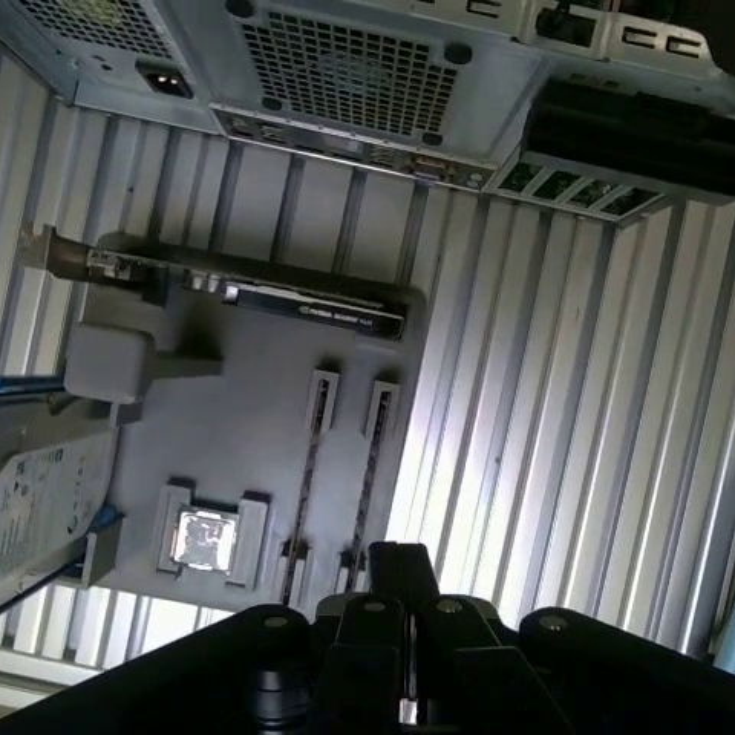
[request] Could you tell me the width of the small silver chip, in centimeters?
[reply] 3.7 cm
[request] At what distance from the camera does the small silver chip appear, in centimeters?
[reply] 35.9 cm
